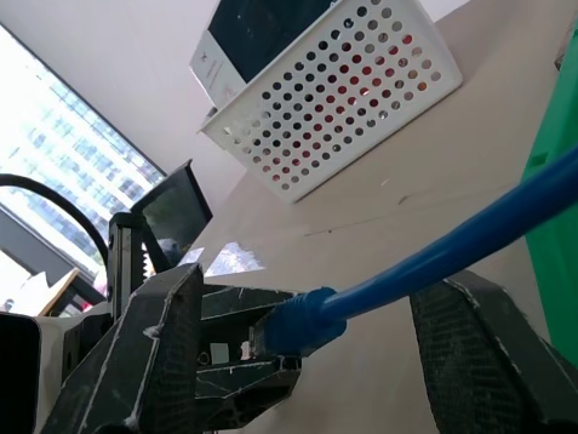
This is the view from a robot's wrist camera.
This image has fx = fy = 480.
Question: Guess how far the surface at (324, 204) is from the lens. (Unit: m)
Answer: 0.486m

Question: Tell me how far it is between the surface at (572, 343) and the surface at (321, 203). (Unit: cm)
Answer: 34.5cm

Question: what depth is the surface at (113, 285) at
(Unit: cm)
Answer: 17.3cm

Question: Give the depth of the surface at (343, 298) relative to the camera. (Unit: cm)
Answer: 8.4cm

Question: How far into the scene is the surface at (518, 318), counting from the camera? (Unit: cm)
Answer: 7.2cm

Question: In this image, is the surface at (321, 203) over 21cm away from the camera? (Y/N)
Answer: Y

